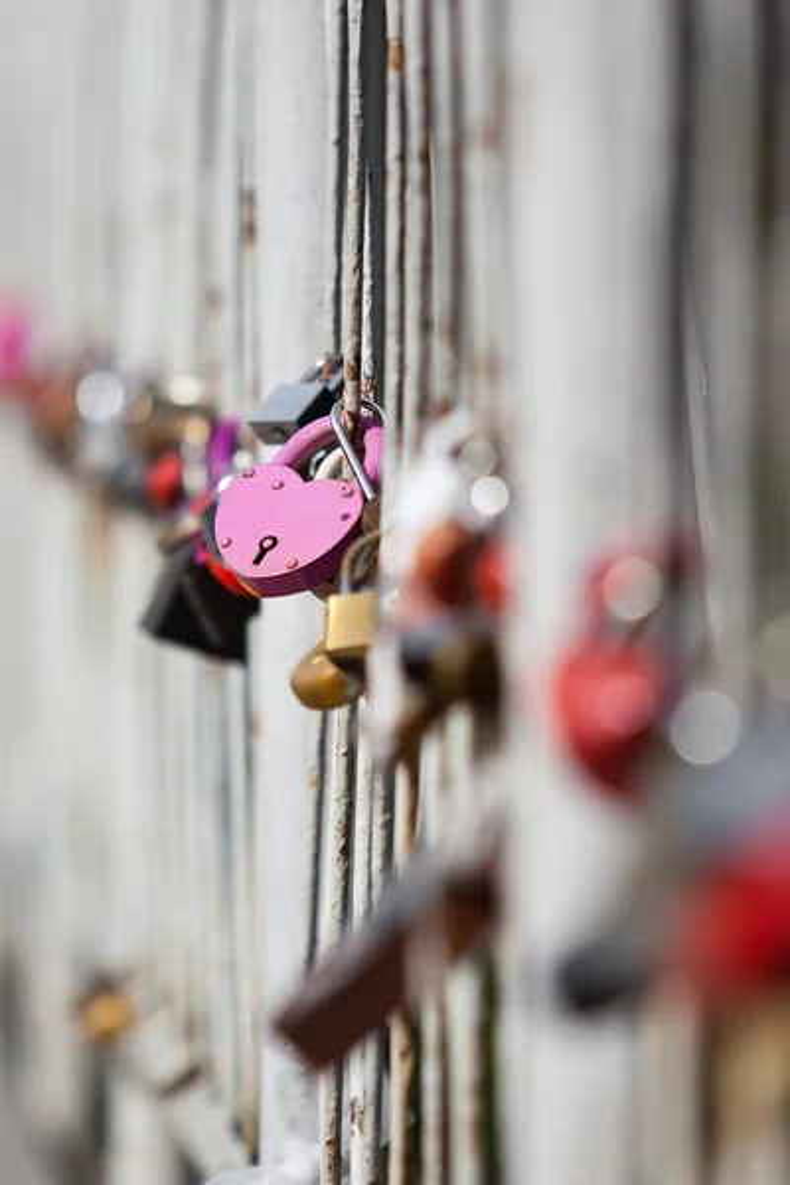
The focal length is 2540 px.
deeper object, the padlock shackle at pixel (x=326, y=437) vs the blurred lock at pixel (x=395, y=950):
The padlock shackle
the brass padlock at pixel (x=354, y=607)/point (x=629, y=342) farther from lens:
The brass padlock at pixel (x=354, y=607)
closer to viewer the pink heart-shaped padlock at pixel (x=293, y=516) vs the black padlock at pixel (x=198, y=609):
The pink heart-shaped padlock
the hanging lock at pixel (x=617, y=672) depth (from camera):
733 millimetres
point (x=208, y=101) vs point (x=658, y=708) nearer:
Point (x=658, y=708)
